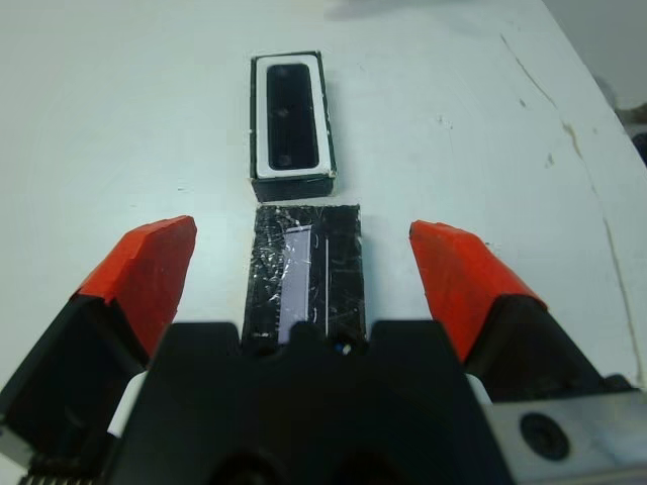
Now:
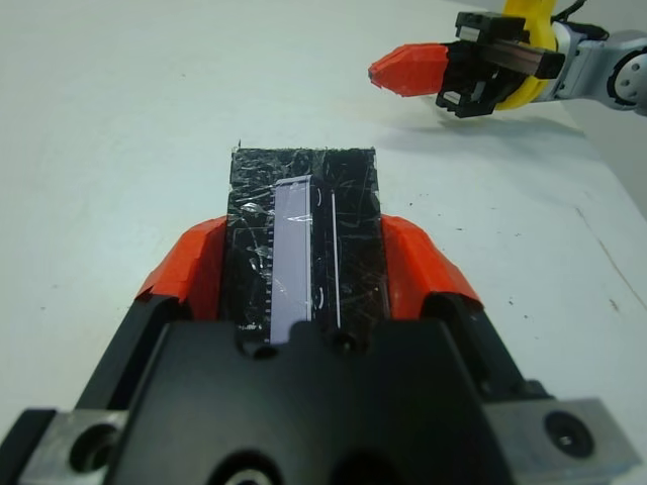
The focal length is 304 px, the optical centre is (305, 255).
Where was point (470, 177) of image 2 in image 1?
[409, 27]
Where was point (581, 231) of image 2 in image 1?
[503, 51]
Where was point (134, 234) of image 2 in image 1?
[166, 136]
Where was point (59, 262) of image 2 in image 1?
[128, 164]
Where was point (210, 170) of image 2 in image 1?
[199, 78]
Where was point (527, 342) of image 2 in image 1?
[445, 140]
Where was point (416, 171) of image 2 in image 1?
[362, 34]
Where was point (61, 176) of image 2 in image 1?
[98, 112]
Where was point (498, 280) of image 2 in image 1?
[428, 104]
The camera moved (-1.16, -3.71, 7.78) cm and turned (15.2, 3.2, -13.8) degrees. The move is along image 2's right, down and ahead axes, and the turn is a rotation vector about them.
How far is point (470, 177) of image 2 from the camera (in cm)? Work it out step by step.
Match in image 1: (409, 27)
Lens distortion: small
With the camera's turn undone = (409, 27) rotated by (-15.2, -3.2, 13.8) degrees = (413, 160)
Shift in x = 413 - 470 = -57 px
Pixels from centre = 413 - 305 = 108 px
Depth = (focal length * move right - pixels from centre * move ahead) / shift = (304 * (-1.16) - 108 * 7.78) / (-57) = (-352.64 - 840.24) / (-57) = -1192.88 / (-57) = 20.9 cm
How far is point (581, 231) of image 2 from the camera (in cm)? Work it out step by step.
Match in image 1: (503, 51)
Lens distortion: small
With the camera's turn undone = (503, 51) rotated by (-15.2, -3.2, 13.8) degrees = (489, 198)
Shift in x = 489 - 581 = -92 px
Pixels from centre = 489 - 305 = 184 px
Depth = (focal length * move right - pixels from centre * move ahead) / shift = (304 * (-1.16) - 184 * 7.78) / (-92) = (-352.64 - 1431.52) / (-92) = -1784.16 / (-92) = 19.4 cm
